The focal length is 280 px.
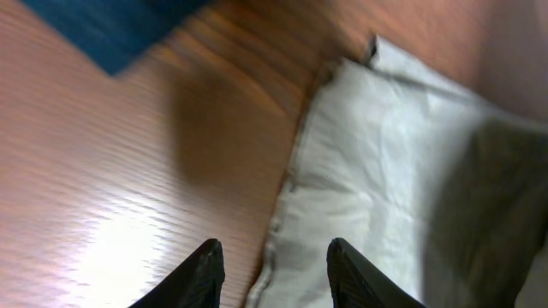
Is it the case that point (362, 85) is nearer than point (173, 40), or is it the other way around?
point (173, 40)

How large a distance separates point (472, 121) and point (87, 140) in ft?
0.883

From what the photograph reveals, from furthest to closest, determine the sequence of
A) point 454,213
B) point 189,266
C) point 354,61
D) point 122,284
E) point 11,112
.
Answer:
point 454,213 > point 354,61 > point 122,284 > point 11,112 > point 189,266

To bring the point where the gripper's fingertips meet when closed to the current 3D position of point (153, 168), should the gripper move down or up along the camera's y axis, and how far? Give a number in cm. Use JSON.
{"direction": "up", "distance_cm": 2.6}

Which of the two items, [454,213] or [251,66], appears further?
[454,213]

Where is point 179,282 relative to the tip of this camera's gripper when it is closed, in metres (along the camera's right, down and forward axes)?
(-0.021, -0.004, -0.032)

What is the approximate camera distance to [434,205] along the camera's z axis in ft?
0.721

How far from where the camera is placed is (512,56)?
229 millimetres

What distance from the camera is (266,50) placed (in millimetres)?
167

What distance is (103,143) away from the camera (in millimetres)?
146

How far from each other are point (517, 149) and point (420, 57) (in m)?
0.132

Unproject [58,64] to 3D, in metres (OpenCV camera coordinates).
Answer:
(-0.109, -0.045, 0.137)

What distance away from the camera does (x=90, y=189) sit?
147 millimetres

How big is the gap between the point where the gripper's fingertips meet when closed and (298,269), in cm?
10.5

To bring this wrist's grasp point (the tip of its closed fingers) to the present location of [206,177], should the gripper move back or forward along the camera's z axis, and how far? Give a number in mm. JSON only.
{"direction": "forward", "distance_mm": 69}

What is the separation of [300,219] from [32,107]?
0.524 ft

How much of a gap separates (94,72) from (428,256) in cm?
26.3

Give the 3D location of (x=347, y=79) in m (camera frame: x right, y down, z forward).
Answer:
(0.047, -0.050, 0.185)

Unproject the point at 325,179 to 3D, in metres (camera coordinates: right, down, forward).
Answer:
(0.033, 0.017, 0.188)

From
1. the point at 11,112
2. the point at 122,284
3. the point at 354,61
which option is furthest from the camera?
the point at 354,61

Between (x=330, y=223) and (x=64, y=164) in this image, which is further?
(x=330, y=223)

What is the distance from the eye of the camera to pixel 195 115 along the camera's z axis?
159 millimetres

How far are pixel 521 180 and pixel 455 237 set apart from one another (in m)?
0.085

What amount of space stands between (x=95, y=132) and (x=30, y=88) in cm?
3.4

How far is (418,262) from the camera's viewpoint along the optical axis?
8.67 inches

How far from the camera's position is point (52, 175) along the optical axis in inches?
5.56

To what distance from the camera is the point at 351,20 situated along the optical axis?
0.182 metres
